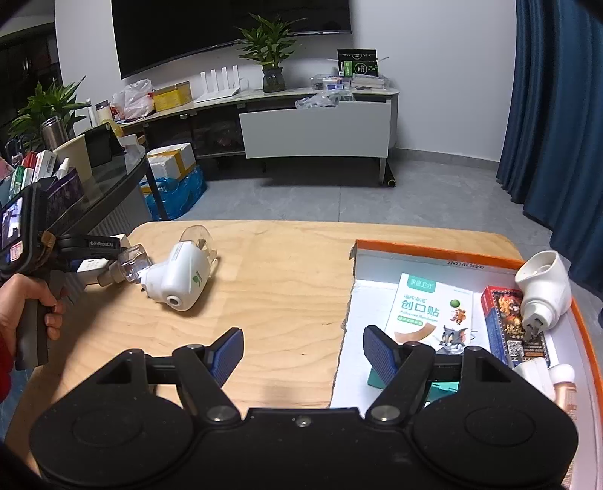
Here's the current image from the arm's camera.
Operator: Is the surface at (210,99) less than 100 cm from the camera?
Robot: No
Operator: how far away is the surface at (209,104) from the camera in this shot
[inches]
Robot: 43.7
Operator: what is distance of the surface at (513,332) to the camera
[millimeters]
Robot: 191
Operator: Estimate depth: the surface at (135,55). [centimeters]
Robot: 112.6
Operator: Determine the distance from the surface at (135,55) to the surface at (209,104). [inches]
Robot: 31.2
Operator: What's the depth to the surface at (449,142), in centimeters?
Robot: 137.5
